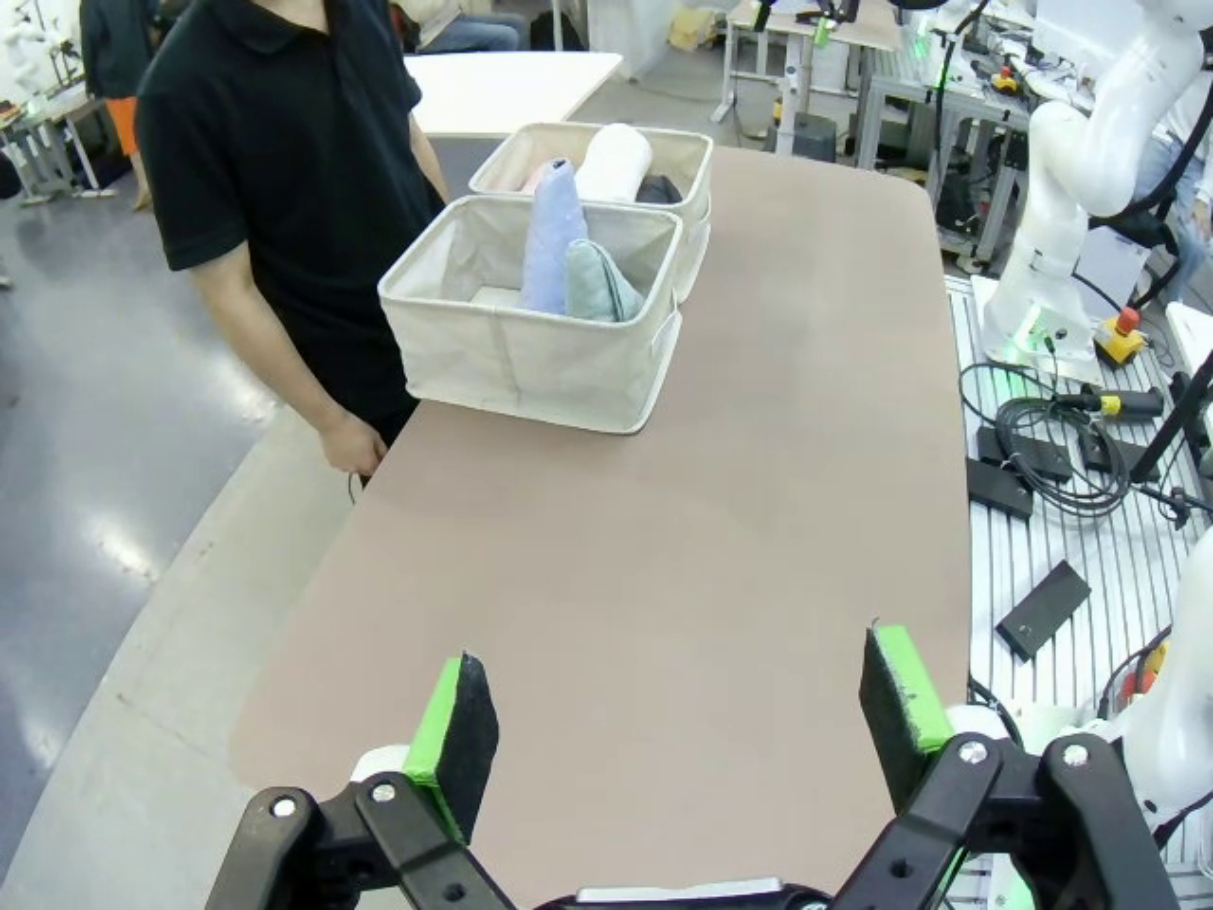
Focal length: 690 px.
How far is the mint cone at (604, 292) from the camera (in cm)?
64.2
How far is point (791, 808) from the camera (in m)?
0.464
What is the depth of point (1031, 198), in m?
0.860
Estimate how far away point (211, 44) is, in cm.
55.3
